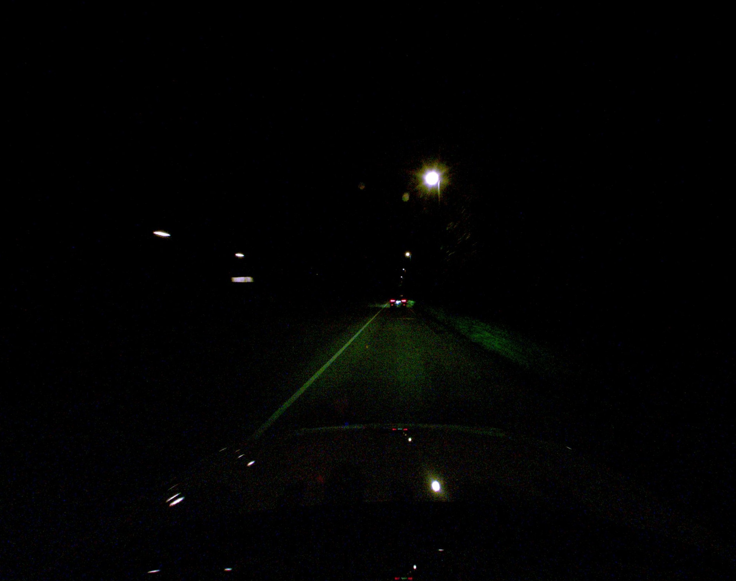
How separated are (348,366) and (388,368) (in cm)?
90

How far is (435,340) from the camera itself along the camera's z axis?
11205mm

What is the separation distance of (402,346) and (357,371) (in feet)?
12.2

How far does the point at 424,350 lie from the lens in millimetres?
9439

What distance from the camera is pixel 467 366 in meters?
7.15

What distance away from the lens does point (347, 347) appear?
1049cm

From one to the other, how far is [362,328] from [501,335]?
881 cm

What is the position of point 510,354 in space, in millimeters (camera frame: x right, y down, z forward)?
(2938, 1292, 6837)

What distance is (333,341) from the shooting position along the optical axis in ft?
38.2

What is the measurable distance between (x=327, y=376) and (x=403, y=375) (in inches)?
57.9

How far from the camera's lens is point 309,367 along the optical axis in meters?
7.58

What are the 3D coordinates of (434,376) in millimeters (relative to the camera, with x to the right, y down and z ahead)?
(1263, 1613, 6351)

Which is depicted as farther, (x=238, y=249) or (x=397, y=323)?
(x=238, y=249)

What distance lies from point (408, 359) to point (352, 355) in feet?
4.93

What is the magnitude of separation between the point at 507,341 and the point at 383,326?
10.2 m

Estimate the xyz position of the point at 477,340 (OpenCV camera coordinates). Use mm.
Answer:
(3094, 1393, 9421)

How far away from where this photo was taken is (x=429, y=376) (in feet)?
20.8

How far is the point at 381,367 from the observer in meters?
7.32

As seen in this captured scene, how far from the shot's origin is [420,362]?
7.71 m
